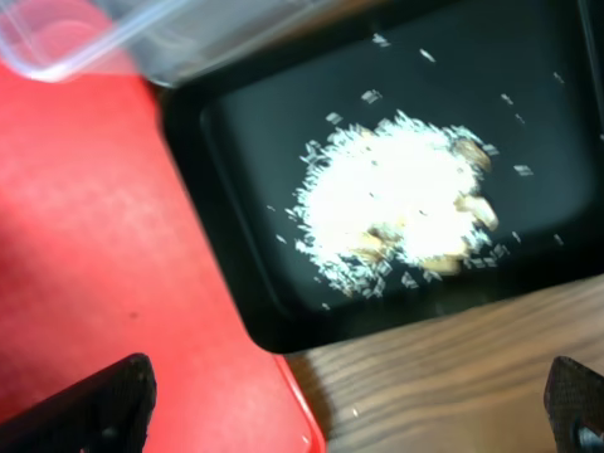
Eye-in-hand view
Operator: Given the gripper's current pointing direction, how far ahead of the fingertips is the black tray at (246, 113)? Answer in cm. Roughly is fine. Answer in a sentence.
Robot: The remaining forward travel before the fingers are even with the black tray at (246, 113) is 21 centimeters.
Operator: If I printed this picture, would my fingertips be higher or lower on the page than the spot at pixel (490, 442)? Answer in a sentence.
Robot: The fingertips are higher in the picture.
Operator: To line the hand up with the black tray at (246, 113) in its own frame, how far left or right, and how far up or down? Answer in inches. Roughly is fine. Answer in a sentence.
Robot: In the gripper frame, pointing the fingers straight at the black tray at (246, 113) calls for a shift of 3 inches left and 1 inch up.
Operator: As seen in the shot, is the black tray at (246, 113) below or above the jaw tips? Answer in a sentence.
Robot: In the shot, the black tray at (246, 113) is above the jaw tips.
